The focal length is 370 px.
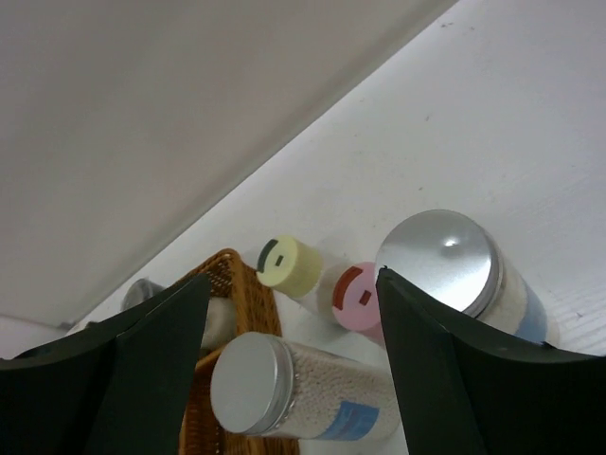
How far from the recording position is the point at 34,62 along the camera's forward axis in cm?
44.9

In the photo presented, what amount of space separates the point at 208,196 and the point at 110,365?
0.614m

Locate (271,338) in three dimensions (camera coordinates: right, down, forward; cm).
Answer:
(-2.0, 6.4, 22.0)

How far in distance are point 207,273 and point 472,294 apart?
14.71 inches

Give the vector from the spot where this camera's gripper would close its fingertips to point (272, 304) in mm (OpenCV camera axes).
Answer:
(-33, 67, 285)

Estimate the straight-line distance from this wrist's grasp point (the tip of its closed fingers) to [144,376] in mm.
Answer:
70

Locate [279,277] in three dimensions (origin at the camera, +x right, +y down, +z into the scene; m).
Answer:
(-0.020, 0.037, 0.298)

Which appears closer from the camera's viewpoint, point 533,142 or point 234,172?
point 533,142

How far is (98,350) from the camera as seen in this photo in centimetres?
7.4

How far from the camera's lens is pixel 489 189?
0.327m

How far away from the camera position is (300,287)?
30.5 cm

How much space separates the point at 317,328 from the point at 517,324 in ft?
0.756

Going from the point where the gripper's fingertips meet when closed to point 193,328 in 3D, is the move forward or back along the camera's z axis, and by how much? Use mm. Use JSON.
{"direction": "back", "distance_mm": 21}

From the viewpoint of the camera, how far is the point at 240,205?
1.933ft

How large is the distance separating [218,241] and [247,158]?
0.146 m

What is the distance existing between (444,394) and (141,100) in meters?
0.545

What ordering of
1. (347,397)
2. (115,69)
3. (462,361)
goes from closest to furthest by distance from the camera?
(462,361) < (347,397) < (115,69)

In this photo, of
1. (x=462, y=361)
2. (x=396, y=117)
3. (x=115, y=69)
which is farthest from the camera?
(x=115, y=69)

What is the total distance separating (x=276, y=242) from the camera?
0.318m

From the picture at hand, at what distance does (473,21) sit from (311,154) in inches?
9.81

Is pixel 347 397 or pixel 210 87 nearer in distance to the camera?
pixel 347 397

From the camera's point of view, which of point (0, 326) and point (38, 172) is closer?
point (38, 172)

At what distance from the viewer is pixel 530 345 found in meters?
0.074

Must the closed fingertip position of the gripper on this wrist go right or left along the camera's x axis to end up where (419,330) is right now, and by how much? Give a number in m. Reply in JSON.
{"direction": "right", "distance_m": 0.035}

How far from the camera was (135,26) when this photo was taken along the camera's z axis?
1.437ft

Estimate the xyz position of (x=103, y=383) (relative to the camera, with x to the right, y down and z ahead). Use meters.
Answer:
(-0.040, 0.030, 0.073)

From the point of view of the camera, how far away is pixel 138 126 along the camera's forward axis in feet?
1.774
